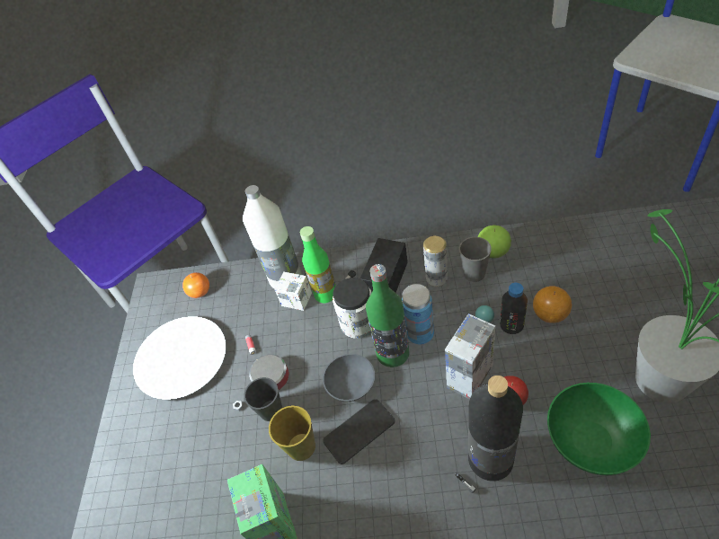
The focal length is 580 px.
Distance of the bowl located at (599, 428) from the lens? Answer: Looks like 1.15 m.
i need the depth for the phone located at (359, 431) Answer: Somewhere near 1.21 m.
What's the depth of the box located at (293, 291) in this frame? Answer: The box located at (293, 291) sits about 1.38 m away.
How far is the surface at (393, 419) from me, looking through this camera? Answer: About 1.21 m.
